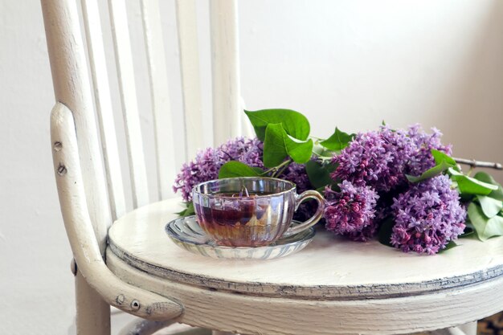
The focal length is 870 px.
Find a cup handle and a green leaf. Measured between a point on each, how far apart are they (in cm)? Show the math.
Cup handle: at (313, 218), depth ≈ 84.2 cm
Green leaf: at (280, 117), depth ≈ 90.2 cm
Offset in the image plane ≈ 10.5 cm
Depth offset = 90.2 − 84.2 = 6.0 cm
Total distance = √(offset in the image plane² + depth offset²) = √(10.5² + 6.0²) = 12.1 cm
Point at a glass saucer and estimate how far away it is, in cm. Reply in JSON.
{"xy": [209, 249], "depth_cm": 80.7}
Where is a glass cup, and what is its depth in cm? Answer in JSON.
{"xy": [250, 210], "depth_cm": 78.8}
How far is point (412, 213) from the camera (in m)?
0.828
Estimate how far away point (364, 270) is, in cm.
78.3
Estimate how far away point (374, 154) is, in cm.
83.7
